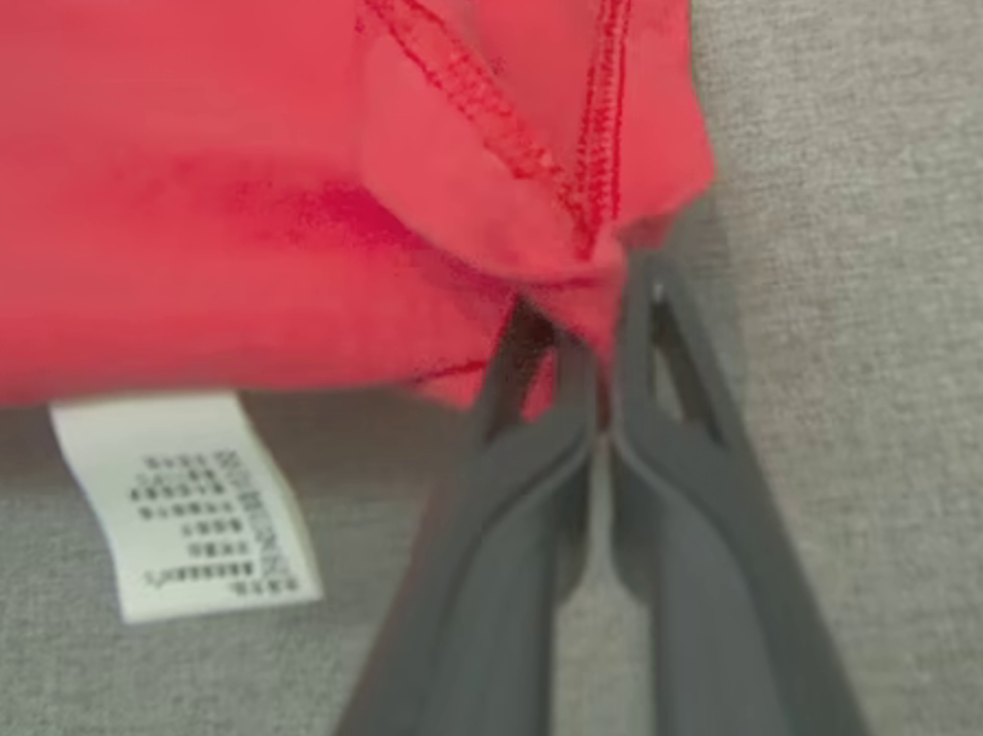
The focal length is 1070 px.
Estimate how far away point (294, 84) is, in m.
0.198
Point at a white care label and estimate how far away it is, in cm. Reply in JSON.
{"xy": [189, 504], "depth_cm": 14.1}
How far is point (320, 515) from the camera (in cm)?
16.7
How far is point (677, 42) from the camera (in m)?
0.185
